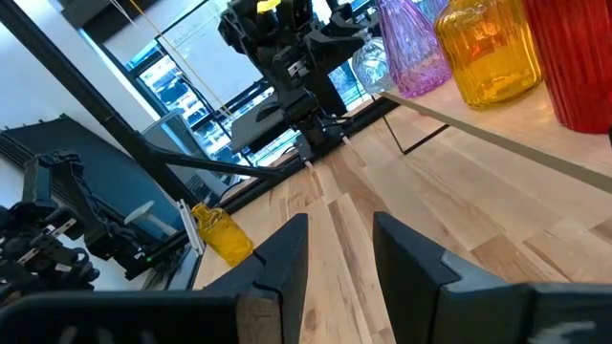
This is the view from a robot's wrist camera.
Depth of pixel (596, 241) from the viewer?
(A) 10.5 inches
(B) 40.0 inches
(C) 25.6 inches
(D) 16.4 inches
A
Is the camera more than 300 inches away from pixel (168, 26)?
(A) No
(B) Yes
A
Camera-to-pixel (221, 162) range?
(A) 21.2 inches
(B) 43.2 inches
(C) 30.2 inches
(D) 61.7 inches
C
